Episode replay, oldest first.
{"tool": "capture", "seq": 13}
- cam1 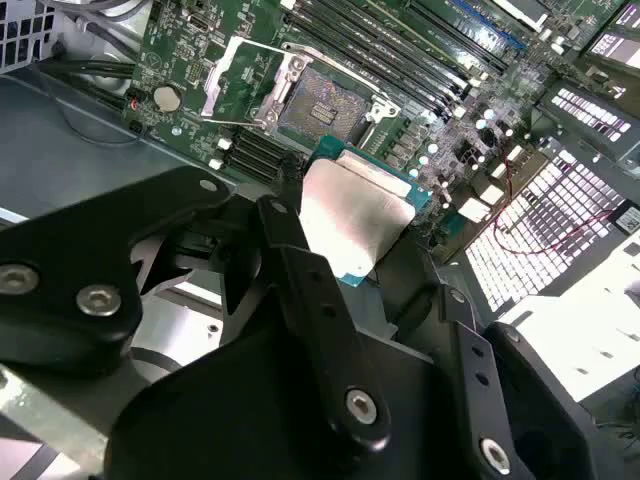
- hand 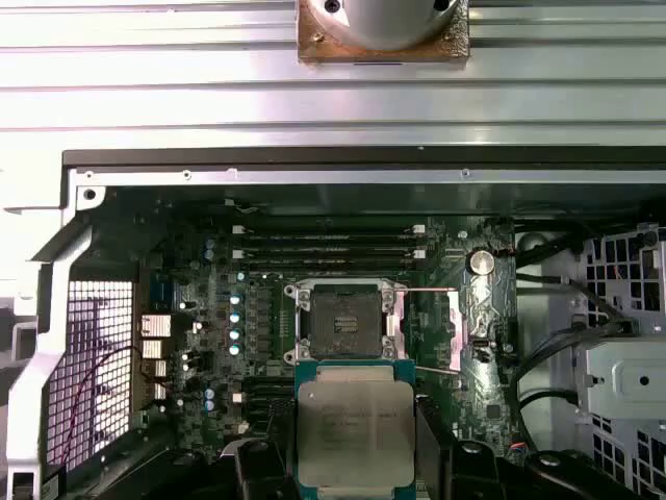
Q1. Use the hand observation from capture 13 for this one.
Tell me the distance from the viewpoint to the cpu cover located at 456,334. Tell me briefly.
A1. Somewhere near 342 millimeters.

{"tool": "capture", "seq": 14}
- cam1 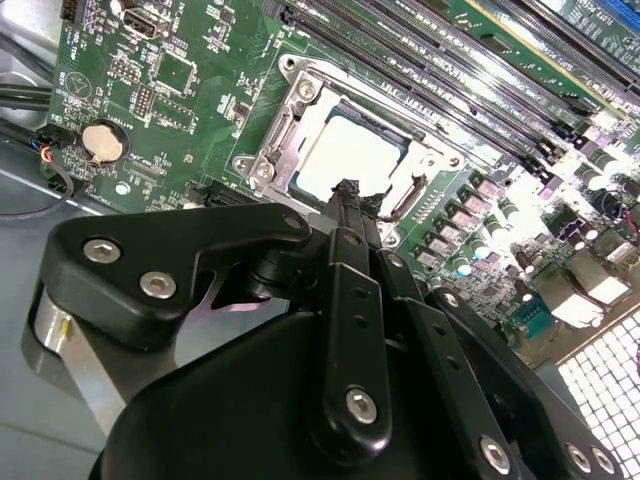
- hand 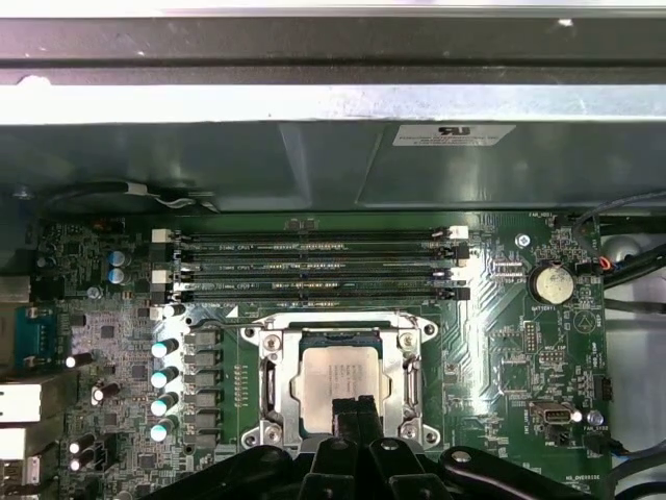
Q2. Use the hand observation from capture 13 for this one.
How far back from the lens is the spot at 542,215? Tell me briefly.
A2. Somewhere near 354 millimeters.

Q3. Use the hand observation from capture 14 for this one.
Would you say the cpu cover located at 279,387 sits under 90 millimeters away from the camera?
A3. No

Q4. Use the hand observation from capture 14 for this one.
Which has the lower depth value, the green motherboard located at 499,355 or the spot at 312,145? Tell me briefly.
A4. The spot at 312,145 is the nearer one.

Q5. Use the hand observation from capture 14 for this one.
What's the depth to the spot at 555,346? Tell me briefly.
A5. Its depth is about 219 millimeters.

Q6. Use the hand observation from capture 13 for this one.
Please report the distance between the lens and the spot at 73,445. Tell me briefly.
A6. Roughly 242 millimeters.

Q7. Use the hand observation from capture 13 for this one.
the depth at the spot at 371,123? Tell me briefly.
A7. Its depth is about 380 millimeters.

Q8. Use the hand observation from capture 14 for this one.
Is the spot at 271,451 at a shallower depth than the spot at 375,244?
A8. Yes

